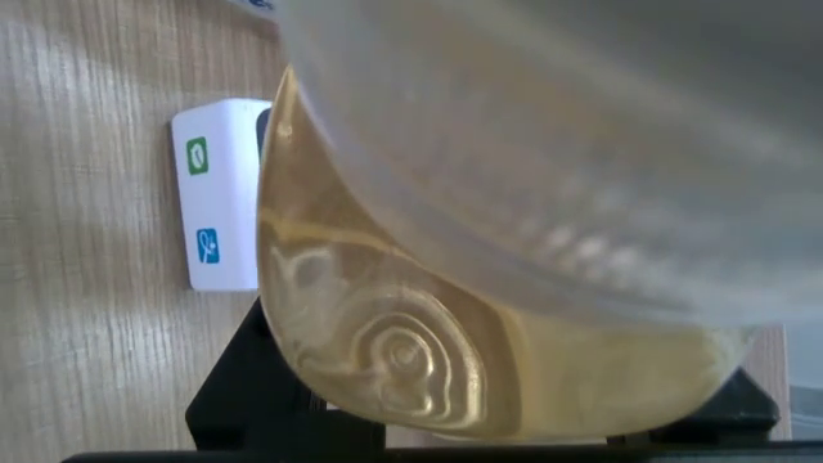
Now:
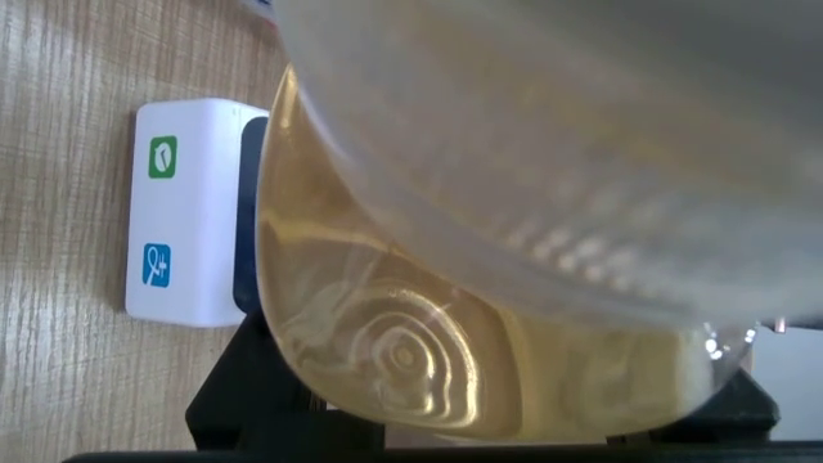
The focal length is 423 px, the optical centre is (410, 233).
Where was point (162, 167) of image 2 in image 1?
[198, 164]
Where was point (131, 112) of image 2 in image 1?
[167, 122]
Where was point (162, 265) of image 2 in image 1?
[212, 245]
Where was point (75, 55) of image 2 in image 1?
[116, 84]
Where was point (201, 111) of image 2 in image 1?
[221, 111]
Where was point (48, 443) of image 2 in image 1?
[154, 392]
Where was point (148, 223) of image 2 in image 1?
[196, 212]
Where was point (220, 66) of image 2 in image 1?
[233, 68]
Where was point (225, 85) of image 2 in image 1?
[240, 84]
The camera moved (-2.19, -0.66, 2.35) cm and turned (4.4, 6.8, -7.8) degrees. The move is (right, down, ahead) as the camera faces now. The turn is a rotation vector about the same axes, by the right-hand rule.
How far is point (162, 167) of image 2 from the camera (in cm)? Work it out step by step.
Match in image 1: (198, 164)
Lens distortion: small
Without the rotation = (198, 164) rotated by (-4.4, -6.8, 7.8) degrees = (144, 160)
Disparity in x = 144 - 162 = -18 px
Pixels from centre = 144 - 410 = -266 px
Depth = (focal length · move right - pixels from centre · move ahead) / disparity = (423 · (-2.19) - (-266) · 2.35) / (-18) = (-926.37 - (-625.1)) / (-18) = -301.27 / (-18) = 16.7 cm
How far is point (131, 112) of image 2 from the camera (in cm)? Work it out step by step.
Match in image 1: (167, 122)
Lens distortion: small
Without the rotation = (167, 122) rotated by (-4.4, -6.8, 7.8) degrees = (118, 112)
Disparity in x = 118 - 131 = -13 px
Pixels from centre = 118 - 410 = -292 px
Depth = (focal length · move right - pixels from centre · move ahead) / disparity = (423 · (-2.19) - (-292) · 2.35) / (-13) = (-926.37 - (-686.2)) / (-13) = -240.17 / (-13) = 18.5 cm
